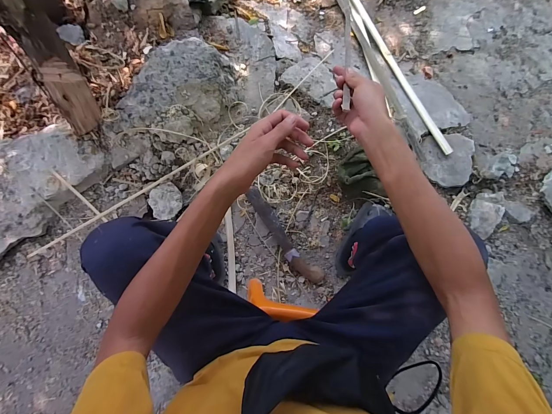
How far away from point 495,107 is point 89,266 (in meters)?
1.46

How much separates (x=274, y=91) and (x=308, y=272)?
63.3cm

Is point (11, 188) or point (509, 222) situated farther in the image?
point (509, 222)

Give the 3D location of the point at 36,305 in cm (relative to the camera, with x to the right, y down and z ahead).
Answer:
(-83.7, 34.4, 96.4)

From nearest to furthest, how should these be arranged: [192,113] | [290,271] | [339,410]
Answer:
[339,410]
[192,113]
[290,271]

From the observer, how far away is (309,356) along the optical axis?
1.298 feet

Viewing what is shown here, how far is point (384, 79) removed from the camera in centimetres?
100.4

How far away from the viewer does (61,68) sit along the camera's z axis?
67.3 cm

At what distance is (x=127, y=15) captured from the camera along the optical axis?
2.775 ft

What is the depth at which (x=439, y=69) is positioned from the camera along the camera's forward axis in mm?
1097

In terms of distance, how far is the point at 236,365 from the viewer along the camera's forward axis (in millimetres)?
525

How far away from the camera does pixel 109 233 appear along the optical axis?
0.42 meters

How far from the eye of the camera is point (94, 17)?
0.86 metres

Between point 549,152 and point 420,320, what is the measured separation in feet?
3.73

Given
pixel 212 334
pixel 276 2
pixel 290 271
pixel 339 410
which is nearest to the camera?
pixel 339 410

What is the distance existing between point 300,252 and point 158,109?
65.5cm

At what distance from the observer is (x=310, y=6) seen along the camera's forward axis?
1095 millimetres

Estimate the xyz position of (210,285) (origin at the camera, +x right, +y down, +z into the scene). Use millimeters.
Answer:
(-136, 165, 567)

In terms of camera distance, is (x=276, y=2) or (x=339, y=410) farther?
(x=276, y=2)

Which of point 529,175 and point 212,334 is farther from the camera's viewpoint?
point 529,175

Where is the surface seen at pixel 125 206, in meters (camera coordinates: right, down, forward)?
(-0.525, -0.001, 0.955)

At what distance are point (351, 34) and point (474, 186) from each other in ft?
2.46

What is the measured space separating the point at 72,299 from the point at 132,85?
75.7cm
